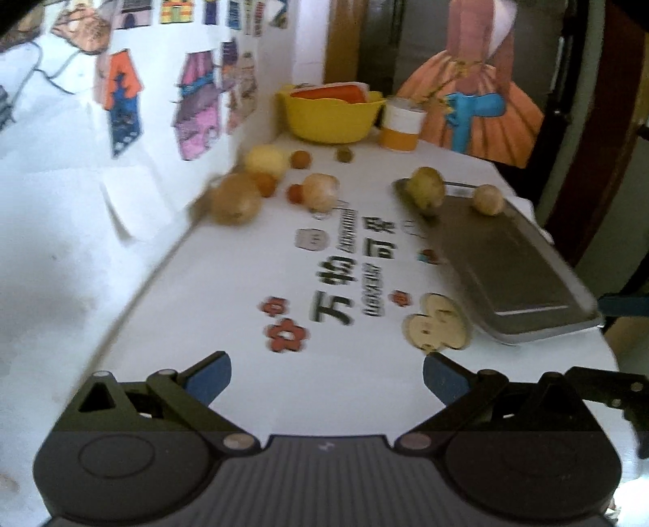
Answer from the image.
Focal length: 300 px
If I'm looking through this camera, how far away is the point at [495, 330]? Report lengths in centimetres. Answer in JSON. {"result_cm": 23}
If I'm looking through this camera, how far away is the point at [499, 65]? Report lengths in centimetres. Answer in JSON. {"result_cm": 67}
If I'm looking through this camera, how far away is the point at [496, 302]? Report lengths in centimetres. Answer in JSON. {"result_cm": 27}
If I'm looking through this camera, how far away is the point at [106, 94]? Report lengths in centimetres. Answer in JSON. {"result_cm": 13}
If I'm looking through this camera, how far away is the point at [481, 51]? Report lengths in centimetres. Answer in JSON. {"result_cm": 65}
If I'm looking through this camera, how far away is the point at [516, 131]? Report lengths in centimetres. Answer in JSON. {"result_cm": 84}
